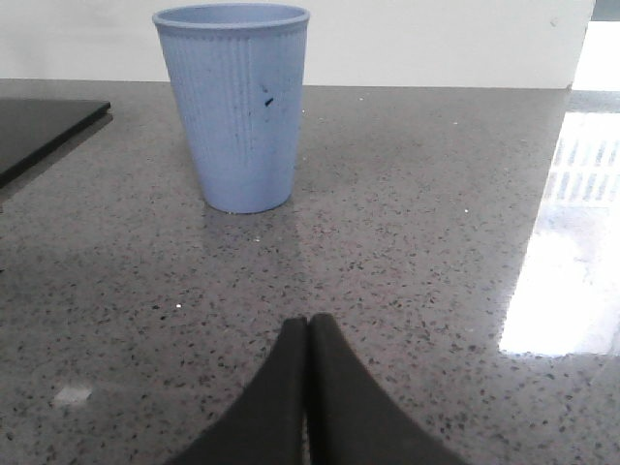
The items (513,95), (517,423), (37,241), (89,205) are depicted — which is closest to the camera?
(517,423)

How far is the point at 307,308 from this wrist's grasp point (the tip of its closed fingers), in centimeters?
10.1

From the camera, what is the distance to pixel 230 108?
24.5cm

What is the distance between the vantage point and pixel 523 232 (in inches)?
10.82

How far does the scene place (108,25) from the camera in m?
0.527

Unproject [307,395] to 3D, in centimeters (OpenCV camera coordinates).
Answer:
(0.0, 3.3, 9.1)

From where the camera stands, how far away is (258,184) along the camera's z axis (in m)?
0.278

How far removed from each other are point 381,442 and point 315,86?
1.679ft

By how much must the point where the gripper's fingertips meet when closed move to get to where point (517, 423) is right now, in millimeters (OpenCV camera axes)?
(70, 38, 49)

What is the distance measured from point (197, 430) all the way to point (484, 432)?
0.097 metres

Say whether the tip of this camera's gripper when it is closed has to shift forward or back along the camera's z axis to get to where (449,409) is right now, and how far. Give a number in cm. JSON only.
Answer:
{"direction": "forward", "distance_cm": 5.4}

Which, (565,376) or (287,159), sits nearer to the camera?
(565,376)

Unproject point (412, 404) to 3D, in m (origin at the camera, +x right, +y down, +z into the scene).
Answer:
(0.038, 0.066, 0.172)

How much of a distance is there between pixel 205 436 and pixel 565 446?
0.142 metres

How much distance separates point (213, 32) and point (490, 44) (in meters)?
0.395

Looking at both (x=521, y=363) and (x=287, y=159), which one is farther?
(x=287, y=159)

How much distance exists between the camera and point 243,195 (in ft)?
0.921

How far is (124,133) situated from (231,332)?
27.9cm

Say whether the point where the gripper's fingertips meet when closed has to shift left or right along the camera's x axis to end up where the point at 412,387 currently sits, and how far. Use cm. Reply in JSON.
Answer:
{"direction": "right", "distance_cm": 3.6}

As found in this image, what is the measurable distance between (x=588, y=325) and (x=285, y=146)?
6.85 inches

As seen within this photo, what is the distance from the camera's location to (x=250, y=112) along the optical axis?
24.8cm

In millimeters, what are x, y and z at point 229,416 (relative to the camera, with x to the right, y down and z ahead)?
(-12, 30, 73)

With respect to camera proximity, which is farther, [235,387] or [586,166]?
[586,166]

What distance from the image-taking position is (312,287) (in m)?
0.230

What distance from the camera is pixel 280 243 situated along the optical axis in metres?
0.263

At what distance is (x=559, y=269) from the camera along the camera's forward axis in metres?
0.244

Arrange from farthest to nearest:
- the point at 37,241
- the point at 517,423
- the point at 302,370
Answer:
the point at 37,241 → the point at 517,423 → the point at 302,370
